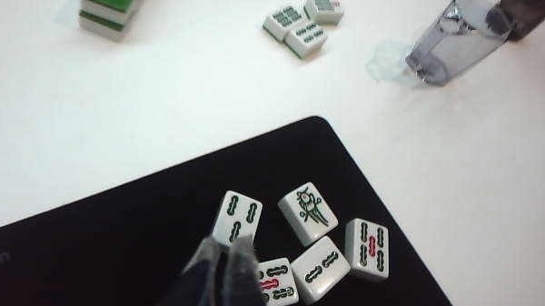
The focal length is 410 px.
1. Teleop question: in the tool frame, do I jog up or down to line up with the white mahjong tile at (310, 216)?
down
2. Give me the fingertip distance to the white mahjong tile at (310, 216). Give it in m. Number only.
0.271
